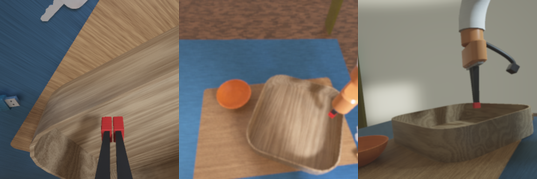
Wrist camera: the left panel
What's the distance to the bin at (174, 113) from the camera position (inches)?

Its depth is about 7.6 in.

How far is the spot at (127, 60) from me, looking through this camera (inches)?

Around 5.2 in.

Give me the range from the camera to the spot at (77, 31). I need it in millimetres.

It's about 136 mm away.

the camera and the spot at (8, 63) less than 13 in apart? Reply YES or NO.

YES

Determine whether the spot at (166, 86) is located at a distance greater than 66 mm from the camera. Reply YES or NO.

YES

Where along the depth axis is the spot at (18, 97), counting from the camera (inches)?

It's roughly 7.5 in from the lens.

